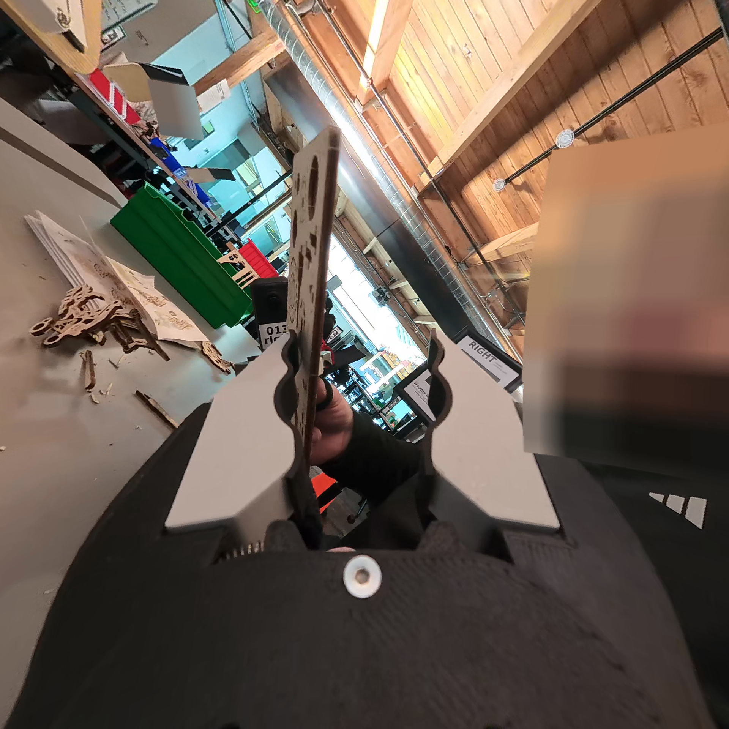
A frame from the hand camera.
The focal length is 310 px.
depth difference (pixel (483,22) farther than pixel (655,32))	69.4 centimeters.
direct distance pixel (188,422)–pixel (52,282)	36.2 centimeters.
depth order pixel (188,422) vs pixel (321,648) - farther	Pixel (188,422).
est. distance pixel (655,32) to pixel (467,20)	147.5 centimeters.
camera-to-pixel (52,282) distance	30.8 centimeters.
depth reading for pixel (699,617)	18.0 centimeters.
